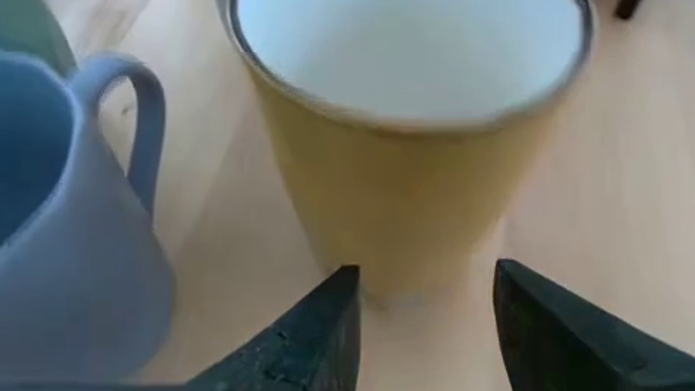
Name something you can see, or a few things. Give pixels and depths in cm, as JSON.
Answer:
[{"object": "lavender mug", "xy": [5, 198], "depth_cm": 17.6}, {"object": "cream-yellow mug", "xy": [407, 94], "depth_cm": 10.2}]

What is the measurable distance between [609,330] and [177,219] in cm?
19.5

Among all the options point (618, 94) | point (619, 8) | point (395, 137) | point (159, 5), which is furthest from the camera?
point (159, 5)

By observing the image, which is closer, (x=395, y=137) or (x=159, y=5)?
(x=395, y=137)

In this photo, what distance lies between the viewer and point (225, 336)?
192 mm

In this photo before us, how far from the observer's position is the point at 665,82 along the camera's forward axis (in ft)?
0.87

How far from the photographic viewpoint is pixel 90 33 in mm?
306

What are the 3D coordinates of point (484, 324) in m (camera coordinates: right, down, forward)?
(0.055, 0.052, 0.190)

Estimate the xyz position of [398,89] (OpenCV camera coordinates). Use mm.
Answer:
(11, -22, 103)

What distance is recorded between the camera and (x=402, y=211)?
0.397 feet

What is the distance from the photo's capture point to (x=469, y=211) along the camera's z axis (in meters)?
0.13

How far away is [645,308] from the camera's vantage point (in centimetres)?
19.0

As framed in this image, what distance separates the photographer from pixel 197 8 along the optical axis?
317mm

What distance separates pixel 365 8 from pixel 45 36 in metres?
0.15

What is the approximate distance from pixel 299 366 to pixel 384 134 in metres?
0.05

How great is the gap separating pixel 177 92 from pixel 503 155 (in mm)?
213

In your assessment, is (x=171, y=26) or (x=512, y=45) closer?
(x=512, y=45)

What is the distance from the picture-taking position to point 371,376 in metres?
0.18
